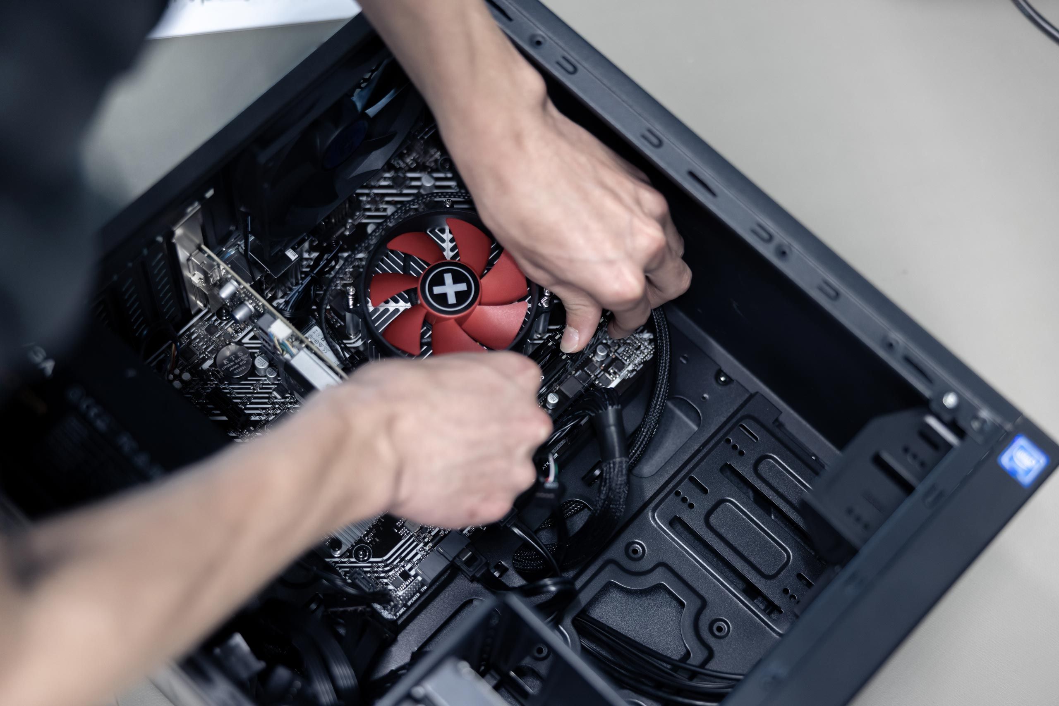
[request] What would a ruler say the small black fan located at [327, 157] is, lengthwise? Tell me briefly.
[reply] About 11.6 centimetres, I think.
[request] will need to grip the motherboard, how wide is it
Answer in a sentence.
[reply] It measures about 22.3 centimetres.
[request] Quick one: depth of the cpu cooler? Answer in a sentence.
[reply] The depth is 81.5 centimetres.
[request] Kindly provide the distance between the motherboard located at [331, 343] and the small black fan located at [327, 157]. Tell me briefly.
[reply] ~10.1 centimetres
